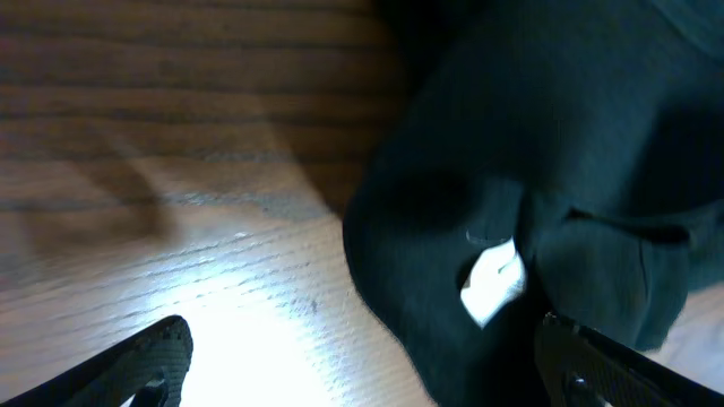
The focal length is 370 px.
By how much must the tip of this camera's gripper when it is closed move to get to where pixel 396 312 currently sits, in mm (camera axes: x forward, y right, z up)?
(23, 11, -1)

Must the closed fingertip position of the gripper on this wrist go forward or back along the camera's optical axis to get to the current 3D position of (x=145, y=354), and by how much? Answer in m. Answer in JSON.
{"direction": "back", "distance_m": 0.019}

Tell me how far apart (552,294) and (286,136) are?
0.121 m

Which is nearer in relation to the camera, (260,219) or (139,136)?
(139,136)

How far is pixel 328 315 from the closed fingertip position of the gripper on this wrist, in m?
0.058

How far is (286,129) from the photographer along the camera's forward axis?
0.426ft

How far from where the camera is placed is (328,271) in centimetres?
14.7

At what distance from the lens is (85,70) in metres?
0.102

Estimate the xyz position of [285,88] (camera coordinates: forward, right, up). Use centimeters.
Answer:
(12.7, -2.7, 4.0)

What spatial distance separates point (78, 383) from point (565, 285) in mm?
157

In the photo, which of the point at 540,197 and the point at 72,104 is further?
the point at 540,197

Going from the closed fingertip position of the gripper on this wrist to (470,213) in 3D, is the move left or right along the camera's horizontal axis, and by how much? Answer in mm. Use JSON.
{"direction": "right", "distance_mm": 36}

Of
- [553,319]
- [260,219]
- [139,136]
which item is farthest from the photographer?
[260,219]

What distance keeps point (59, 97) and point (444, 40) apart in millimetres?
123

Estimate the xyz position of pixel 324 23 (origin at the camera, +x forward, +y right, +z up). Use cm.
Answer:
(12.9, -1.4, 6.4)

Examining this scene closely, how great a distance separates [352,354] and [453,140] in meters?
0.100

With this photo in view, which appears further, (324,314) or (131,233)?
(324,314)

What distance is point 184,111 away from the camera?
115 mm

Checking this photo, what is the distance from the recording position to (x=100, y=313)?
0.114 metres

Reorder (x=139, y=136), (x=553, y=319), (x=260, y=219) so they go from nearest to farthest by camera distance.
(x=553, y=319) < (x=139, y=136) < (x=260, y=219)

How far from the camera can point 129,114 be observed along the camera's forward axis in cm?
10.8

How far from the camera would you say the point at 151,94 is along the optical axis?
0.110m

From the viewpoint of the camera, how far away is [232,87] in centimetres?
12.0

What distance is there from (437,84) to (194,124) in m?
0.080

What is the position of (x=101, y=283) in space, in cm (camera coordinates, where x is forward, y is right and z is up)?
(11.3, -8.2, -2.5)

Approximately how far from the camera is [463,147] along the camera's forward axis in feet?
0.406

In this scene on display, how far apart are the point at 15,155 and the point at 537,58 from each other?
0.527 ft
